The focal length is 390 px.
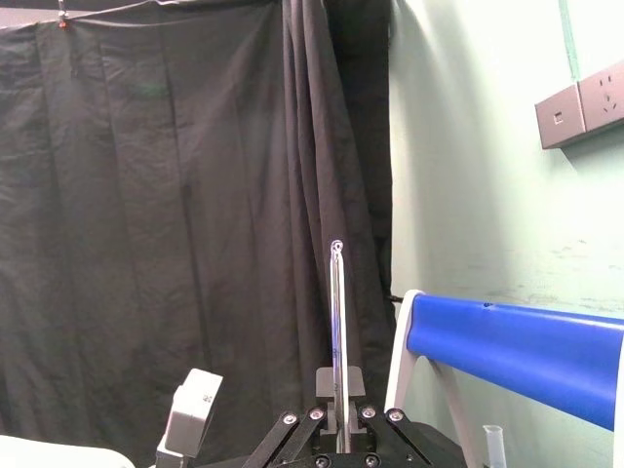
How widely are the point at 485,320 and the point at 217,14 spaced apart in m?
1.231

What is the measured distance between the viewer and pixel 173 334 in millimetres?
1123

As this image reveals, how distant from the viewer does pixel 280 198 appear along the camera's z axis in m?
1.127

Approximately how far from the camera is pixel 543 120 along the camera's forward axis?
0.678 metres

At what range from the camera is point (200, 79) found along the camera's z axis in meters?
1.171

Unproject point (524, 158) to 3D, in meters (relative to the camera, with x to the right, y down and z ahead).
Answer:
(0.424, -0.167, 0.777)

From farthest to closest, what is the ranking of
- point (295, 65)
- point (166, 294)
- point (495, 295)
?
point (166, 294) > point (295, 65) > point (495, 295)

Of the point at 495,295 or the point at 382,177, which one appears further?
the point at 382,177

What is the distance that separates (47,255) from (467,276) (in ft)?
3.922

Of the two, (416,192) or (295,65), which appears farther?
(416,192)

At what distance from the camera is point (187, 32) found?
1.176m

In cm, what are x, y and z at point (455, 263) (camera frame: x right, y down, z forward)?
(37.9, 6.3, 103.7)

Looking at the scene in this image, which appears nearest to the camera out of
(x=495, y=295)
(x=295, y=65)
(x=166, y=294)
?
(x=495, y=295)

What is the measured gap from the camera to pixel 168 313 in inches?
44.33

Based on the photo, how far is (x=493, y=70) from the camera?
82.9 centimetres

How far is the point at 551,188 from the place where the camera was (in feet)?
2.373

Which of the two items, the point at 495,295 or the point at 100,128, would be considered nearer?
the point at 495,295

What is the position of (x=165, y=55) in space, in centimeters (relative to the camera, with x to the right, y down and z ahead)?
(-46.1, -56.8, 116.8)

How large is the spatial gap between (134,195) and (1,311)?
1.665 feet

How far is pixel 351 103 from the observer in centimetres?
118.9

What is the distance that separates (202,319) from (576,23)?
109.3 cm

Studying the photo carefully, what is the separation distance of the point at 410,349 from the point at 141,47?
119.3cm

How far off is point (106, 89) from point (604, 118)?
1256 millimetres
